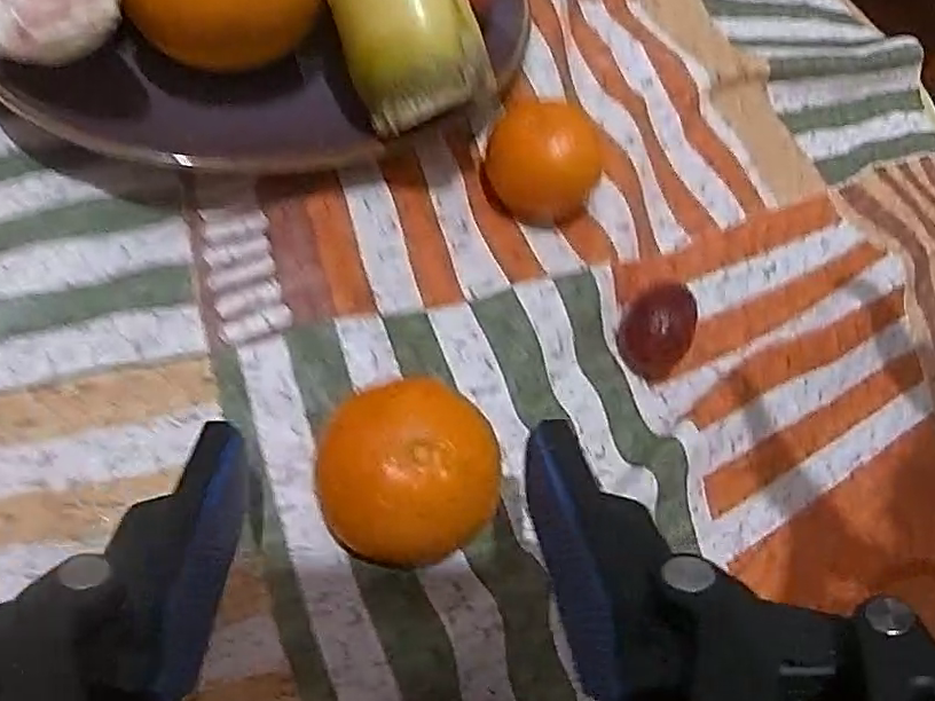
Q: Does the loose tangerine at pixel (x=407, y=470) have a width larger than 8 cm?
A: No.
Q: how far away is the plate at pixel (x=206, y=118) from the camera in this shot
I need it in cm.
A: Close to 18.6 cm.
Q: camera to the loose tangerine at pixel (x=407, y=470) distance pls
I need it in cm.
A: The camera is 12.3 cm from the loose tangerine at pixel (x=407, y=470).
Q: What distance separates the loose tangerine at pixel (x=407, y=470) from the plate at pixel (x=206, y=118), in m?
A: 0.113 m or so.
